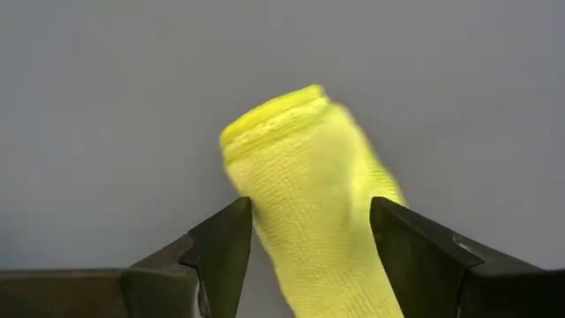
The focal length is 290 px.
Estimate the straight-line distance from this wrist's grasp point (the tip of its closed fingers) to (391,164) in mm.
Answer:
53

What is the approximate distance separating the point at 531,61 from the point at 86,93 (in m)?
0.21

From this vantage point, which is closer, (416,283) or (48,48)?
(416,283)

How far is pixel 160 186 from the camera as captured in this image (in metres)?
0.13

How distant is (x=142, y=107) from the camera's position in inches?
5.09

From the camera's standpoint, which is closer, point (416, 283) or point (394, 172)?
point (416, 283)

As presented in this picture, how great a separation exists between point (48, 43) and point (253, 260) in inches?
5.29

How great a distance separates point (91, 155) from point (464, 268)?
5.81 inches

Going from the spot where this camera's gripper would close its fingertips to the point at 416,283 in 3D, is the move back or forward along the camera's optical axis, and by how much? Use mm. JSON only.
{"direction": "back", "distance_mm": 33}

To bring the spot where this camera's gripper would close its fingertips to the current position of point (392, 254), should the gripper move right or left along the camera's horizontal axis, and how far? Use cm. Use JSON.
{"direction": "right", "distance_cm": 2.3}

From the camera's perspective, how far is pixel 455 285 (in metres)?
0.06

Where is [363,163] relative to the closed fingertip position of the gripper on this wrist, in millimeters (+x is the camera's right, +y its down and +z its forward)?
(20, -18, 0)

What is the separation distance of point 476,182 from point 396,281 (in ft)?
0.28

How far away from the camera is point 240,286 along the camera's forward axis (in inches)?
3.58

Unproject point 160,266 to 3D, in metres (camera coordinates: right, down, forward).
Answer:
(-0.026, 0.022, 0.059)

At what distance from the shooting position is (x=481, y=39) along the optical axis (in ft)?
0.43

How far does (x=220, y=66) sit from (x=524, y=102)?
146mm

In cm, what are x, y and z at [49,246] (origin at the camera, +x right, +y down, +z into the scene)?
(-11.1, 4.0, 13.4)

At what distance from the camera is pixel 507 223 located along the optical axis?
14.4 cm

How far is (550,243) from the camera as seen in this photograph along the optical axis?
146mm

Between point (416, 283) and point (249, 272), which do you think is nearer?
point (416, 283)

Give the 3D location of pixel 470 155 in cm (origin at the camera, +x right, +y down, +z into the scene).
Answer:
(9.1, -0.3, 13.8)

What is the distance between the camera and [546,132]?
0.455 feet

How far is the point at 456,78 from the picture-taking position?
13.3 centimetres

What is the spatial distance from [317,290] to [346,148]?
56 mm
